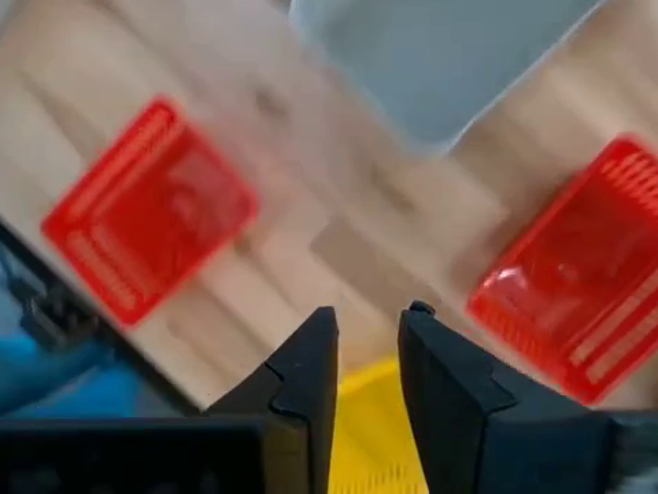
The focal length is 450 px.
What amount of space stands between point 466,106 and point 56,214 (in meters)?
0.332

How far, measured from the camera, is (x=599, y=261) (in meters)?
0.340

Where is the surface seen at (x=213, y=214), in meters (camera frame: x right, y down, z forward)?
(-0.100, -0.028, 0.382)

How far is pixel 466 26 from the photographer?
0.334m

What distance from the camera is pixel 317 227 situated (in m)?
0.371

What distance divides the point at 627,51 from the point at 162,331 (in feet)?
1.436

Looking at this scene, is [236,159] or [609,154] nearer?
[609,154]

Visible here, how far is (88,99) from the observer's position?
15.26 inches

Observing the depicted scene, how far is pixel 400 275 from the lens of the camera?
36.6 centimetres

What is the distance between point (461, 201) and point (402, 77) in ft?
0.351

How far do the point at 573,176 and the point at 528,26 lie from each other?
11.6 cm

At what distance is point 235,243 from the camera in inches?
15.08

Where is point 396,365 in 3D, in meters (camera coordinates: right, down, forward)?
(0.057, 0.100, 0.372)

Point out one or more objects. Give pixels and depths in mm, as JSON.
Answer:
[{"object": "yellow basket", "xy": [359, 426], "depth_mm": 384}]

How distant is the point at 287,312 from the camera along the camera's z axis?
15.11 inches

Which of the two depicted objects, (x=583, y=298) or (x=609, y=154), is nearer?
(x=609, y=154)

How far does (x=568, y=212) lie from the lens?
1.108 feet

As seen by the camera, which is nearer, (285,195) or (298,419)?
(298,419)
